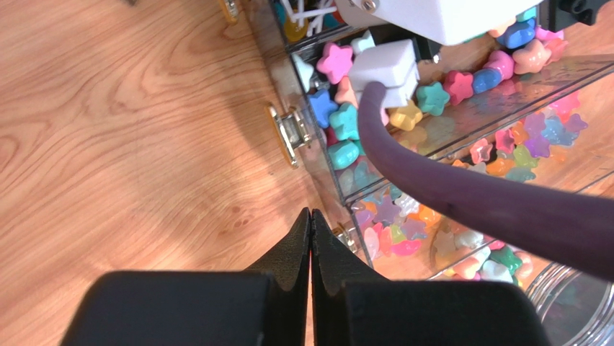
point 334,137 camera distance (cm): 19.7
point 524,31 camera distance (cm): 21.6
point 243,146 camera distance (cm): 20.3
